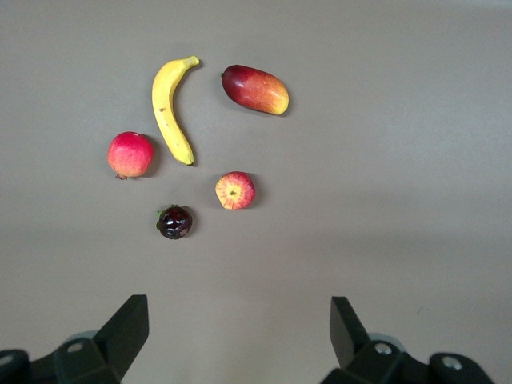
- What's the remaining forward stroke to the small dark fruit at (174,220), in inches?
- Approximately 15.3 inches.
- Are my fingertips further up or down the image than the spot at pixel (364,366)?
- In the image, the fingertips appear further up.
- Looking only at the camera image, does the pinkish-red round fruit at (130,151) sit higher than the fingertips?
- Yes.
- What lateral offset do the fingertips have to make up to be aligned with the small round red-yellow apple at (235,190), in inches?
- About 1.1 inches to the left.
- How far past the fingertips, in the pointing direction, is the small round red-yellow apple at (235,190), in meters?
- Roughly 0.363 meters.
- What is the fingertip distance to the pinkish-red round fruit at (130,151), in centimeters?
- My estimate: 43.9 centimeters.
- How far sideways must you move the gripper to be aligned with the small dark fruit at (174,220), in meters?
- 0.140 meters to the left, more or less.
